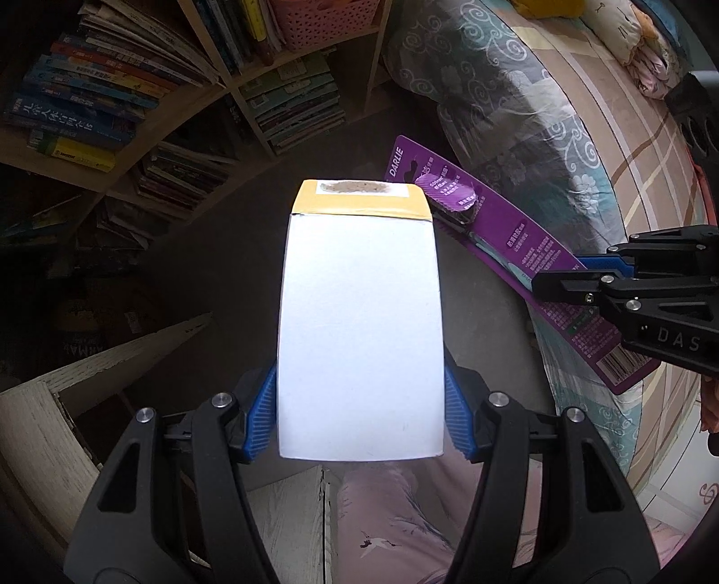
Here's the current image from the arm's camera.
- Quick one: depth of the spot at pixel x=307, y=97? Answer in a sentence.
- Its depth is about 0.513 meters.
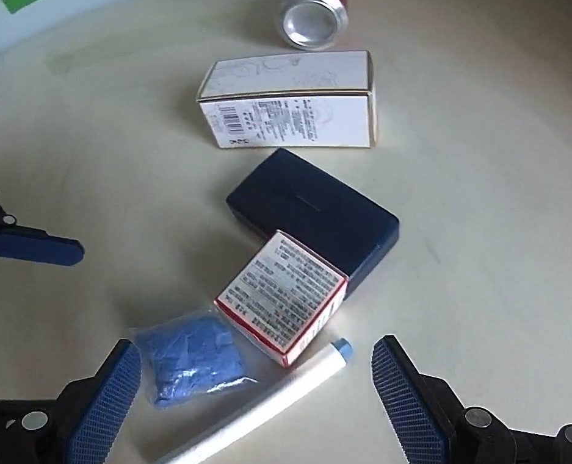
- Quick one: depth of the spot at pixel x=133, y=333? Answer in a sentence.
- Its depth is about 0.198 meters.
